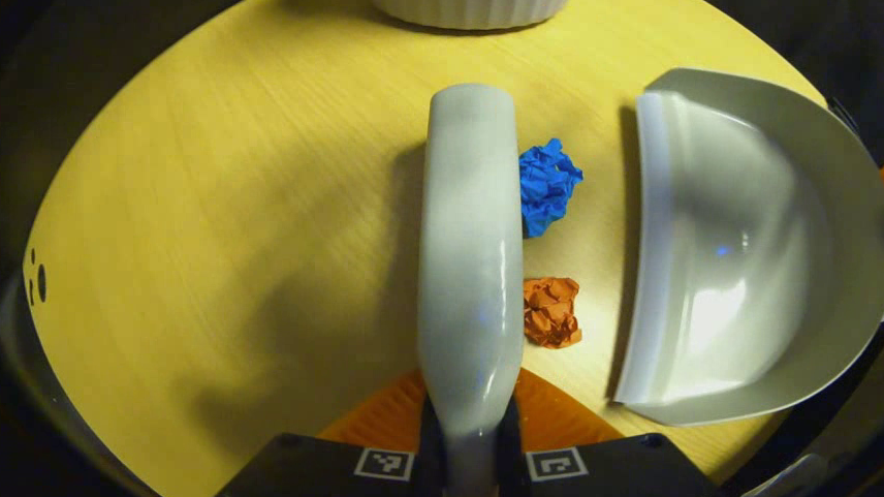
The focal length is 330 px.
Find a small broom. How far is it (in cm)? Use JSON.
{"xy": [470, 254], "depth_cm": 10.6}
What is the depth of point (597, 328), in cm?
15.2
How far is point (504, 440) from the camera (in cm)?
8.1
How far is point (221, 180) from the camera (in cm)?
17.0
